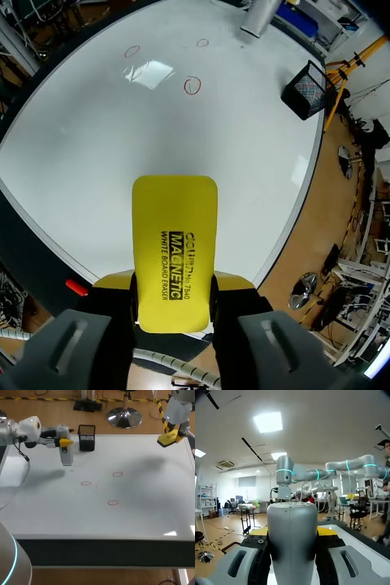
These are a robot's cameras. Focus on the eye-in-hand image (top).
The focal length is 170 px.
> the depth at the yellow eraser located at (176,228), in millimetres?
The distance between the lens and the yellow eraser located at (176,228) is 95 millimetres.
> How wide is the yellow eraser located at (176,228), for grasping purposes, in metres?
Side to side, the width of the yellow eraser located at (176,228) is about 0.047 metres.
